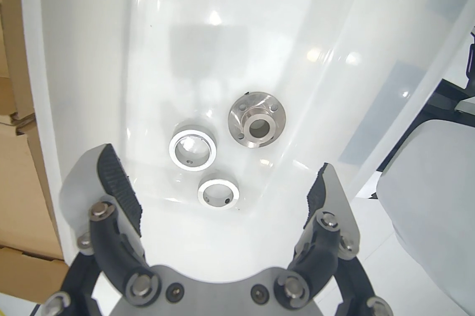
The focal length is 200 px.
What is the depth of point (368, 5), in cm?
15.2
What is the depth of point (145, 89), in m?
0.188
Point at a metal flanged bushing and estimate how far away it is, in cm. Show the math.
Position in the image: (256, 119)
Opposite edges: (228, 119), (285, 119)
Size in the image = 285 - 228 = 57 px
True size ≈ 5.5 cm
Distance from the camera = focal length · true size / size in the image = 200 · 5.5 / 57 = 19.3 cm
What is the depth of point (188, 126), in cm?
20.4
